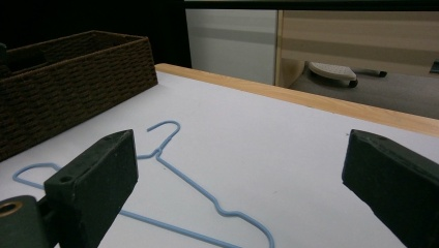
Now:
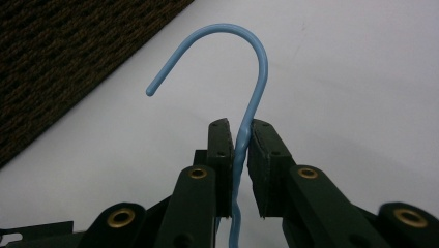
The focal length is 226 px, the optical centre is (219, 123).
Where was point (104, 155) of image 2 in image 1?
[84, 149]
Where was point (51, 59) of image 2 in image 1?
[67, 101]
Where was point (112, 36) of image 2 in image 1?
[102, 96]
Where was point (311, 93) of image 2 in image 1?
[192, 127]
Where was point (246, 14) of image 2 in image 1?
[176, 96]
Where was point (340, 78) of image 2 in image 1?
[206, 122]
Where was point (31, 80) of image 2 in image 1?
[54, 109]
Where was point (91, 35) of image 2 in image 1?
[91, 94]
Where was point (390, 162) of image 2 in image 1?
[212, 148]
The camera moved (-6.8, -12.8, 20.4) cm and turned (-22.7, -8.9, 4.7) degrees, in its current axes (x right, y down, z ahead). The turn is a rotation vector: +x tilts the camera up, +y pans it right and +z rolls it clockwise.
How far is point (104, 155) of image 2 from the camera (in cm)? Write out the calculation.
In image 1: (84, 149)
Lens distortion: small
With the camera's turn undone = (84, 149) rotated by (22.7, 8.9, -4.7) degrees = (124, 68)
Shift in y = 68 - 155 = -87 px
Pixels from centre = 68 - 123 = -55 px
Depth = (focal length * move down - pixels from centre * move ahead) / shift = (226 * (-12.8) - (-55) * 20.4) / (-87) = (-2892.8 - (-1122)) / (-87) = -1770.8 / (-87) = 20.4 cm
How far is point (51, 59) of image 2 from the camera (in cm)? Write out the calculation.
In image 1: (67, 101)
Lens distortion: small
With the camera's turn undone = (67, 101) rotated by (22.7, 8.9, -4.7) degrees = (96, 21)
Shift in x = 96 - 51 = 45 px
Pixels from centre = 96 - 219 = -123 px
Depth = (focal length * move right - pixels from centre * move ahead) / shift = (226 * (-6.8) - (-123) * 20.4) / 45 = (-1536.8 - (-2509.2)) / 45 = 972.4 / 45 = 21.6 cm
